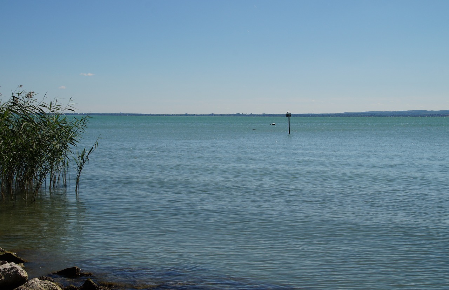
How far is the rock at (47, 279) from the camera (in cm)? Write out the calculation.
Edge pixels: (37, 278), (54, 281)
Real size ~ 29.8 cm
Size in the image = sqrt((54 - 37)**2 + (281 - 278)**2) = 17 px
Focal length ~ 420 px
Depth = focal length * real size / size in the image = 420 * 29.8 / 17 = 736.2 cm
